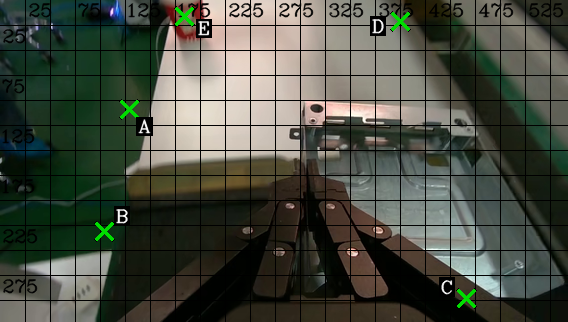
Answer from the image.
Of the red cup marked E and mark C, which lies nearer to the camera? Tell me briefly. It looks like mark C is nearer.
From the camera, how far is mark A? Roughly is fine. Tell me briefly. 164 cm.
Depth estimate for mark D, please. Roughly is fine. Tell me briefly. I'd estimate 64 cm.
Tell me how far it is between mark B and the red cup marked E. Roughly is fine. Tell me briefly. That's roughly 109 cm.
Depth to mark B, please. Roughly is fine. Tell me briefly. Mark B sits about 127 cm away.
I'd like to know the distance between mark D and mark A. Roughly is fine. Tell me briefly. Somewhere around 152 cm.
